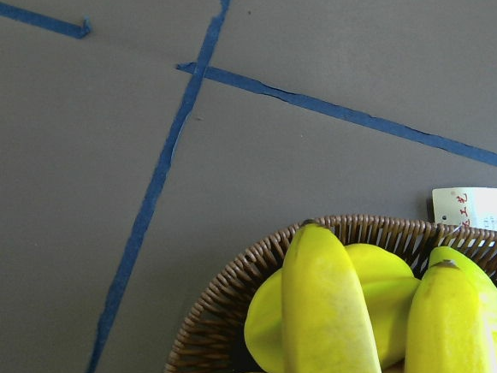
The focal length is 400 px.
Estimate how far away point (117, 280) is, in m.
0.266
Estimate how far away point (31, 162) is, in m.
0.277
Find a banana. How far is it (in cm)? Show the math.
Pixel: (329, 347)
Edges: (282, 316), (367, 312)
Size in the image = √((367 − 282)² + (316 − 312)²) = 85 px
Real size ≈ 3.5 cm
Distance = focal length × real size ÷ size in the image = 400 × 3.5 ÷ 85 = 16.5 cm
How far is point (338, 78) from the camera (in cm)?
30.4
